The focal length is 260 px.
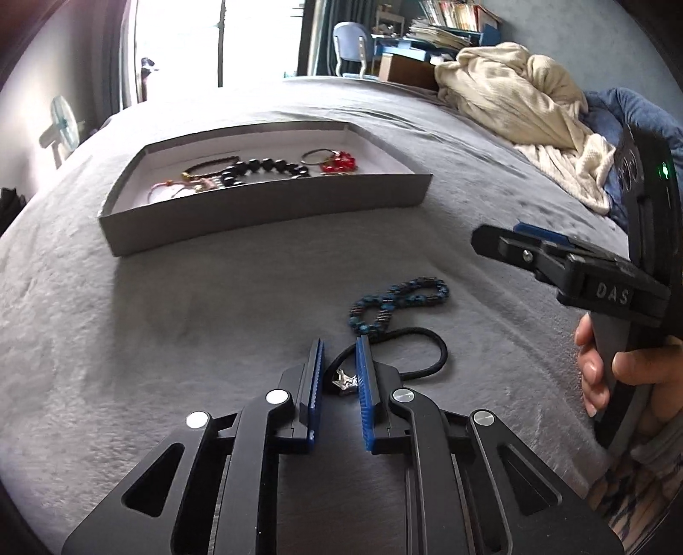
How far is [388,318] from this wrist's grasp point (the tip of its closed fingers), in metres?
0.032

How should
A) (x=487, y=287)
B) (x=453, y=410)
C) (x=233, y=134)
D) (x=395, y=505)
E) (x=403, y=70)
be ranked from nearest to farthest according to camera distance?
(x=395, y=505)
(x=453, y=410)
(x=487, y=287)
(x=233, y=134)
(x=403, y=70)

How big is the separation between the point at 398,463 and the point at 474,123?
1177mm

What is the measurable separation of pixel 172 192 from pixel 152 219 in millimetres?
93

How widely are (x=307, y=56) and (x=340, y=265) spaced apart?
106.09 inches

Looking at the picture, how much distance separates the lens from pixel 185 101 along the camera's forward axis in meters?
0.577

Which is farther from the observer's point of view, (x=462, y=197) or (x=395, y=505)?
(x=462, y=197)

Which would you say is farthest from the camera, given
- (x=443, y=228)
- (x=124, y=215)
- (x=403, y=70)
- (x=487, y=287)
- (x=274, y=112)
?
(x=403, y=70)

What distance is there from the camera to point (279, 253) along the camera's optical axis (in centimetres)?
17.4

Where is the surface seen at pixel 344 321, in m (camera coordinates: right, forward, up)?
(0.002, 0.142, -0.021)

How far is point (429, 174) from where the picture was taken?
230 millimetres

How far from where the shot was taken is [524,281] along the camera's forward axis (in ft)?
0.639

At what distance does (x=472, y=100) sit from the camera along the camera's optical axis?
0.809 m

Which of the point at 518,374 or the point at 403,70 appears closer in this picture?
the point at 518,374

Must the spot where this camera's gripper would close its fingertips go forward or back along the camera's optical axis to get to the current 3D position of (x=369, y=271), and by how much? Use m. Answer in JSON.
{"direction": "forward", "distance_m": 0.044}

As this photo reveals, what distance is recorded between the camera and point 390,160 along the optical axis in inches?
11.28

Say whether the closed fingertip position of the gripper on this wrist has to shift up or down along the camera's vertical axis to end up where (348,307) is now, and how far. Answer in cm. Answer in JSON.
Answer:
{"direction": "up", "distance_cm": 2.0}

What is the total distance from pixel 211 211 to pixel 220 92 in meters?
0.877

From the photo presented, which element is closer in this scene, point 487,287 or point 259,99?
point 487,287

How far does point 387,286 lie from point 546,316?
141 mm

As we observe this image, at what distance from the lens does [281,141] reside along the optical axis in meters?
0.318

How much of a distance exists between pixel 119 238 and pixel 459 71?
4.457 ft

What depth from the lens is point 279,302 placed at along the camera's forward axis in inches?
5.72

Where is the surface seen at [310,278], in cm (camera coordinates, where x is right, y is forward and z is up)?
(-1.9, 16.2, 0.2)

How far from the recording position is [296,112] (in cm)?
47.2

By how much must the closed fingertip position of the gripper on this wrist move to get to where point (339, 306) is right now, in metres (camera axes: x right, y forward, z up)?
(-0.001, 0.019, 0.021)

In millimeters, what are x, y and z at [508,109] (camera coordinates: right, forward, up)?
(626, 677, 648)
